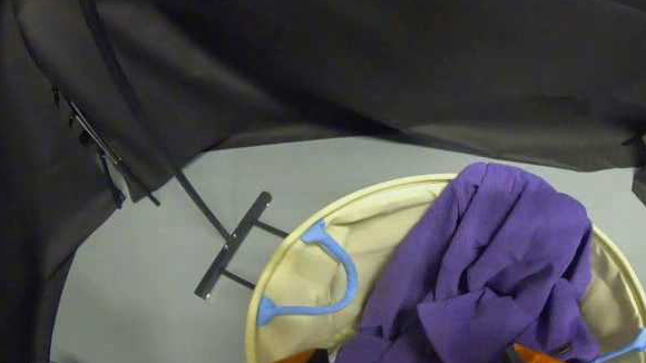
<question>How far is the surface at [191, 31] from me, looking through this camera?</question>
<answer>Depth: 62 centimetres.</answer>
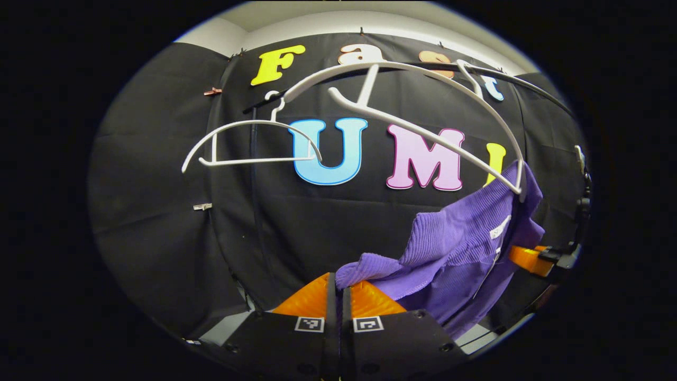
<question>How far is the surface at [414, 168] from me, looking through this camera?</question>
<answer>Depth: 62 centimetres.</answer>
